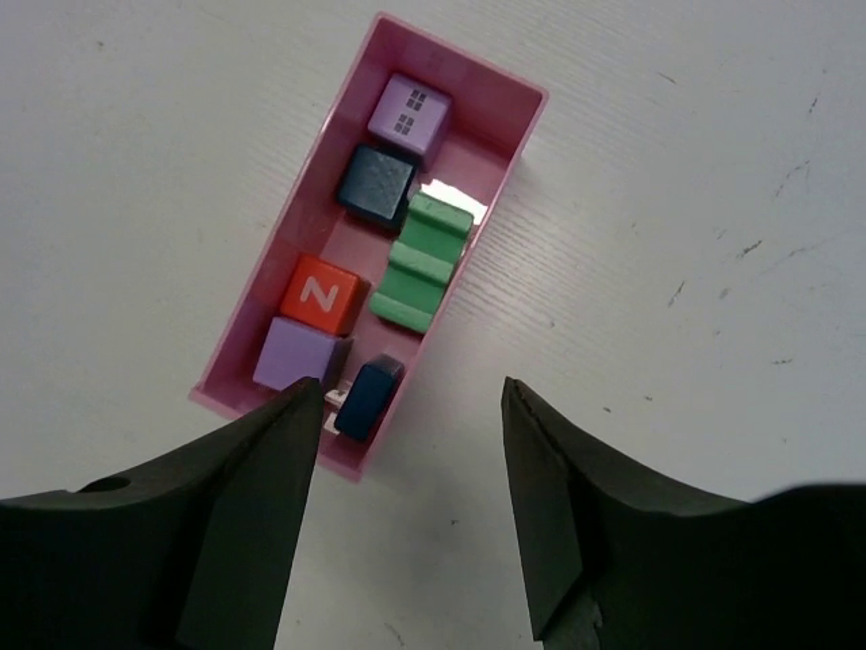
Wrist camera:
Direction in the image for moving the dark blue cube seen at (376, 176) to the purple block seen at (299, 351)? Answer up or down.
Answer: down
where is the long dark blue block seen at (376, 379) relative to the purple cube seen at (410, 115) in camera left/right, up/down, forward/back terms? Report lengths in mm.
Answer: left by 12 / down by 117 / back by 26
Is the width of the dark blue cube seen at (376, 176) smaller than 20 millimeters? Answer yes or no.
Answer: No
